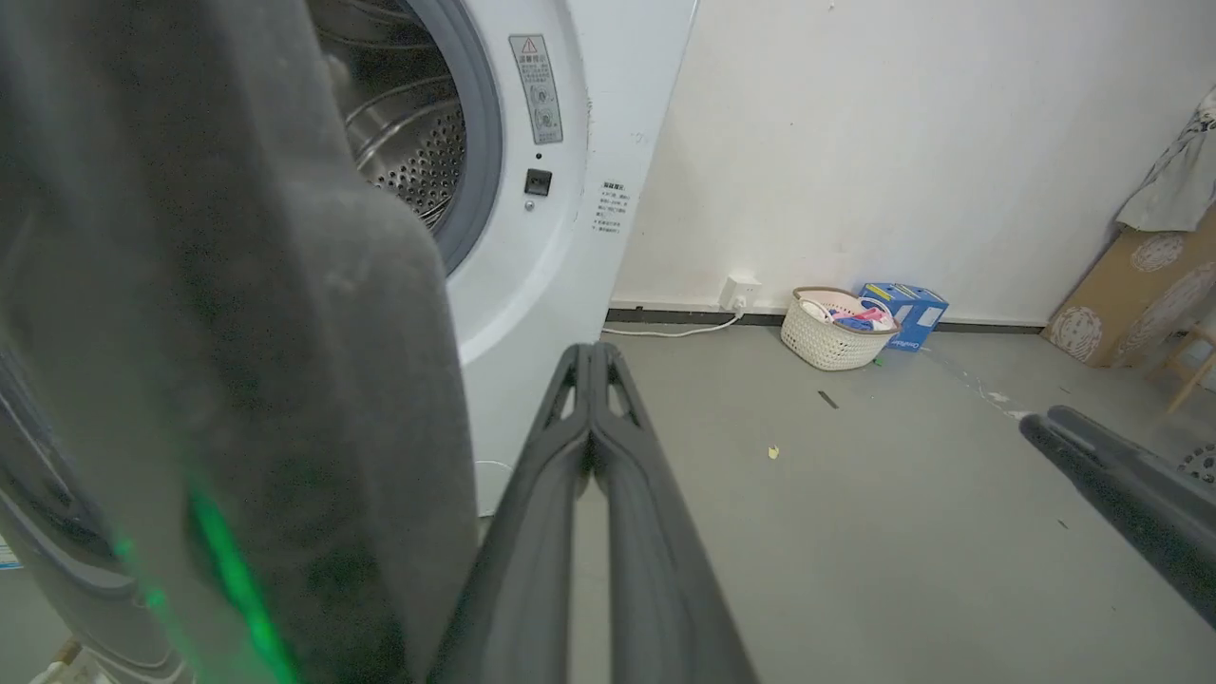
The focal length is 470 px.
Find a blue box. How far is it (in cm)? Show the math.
Position in the image: (914, 302)
Opposite edges: (896, 348), (905, 285)
Span in pixels = sqrt((905 - 896)^2 + (348 - 285)^2) = 64 px
True span: about 20.5 cm
Distance = focal length * true span / span in pixels = 470 * 20.5 / 64 = 150.5 cm
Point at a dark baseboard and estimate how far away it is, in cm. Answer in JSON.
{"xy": [698, 321], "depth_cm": 130.2}
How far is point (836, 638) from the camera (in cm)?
63.6
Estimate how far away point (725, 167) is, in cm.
106.0
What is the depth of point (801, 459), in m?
0.936
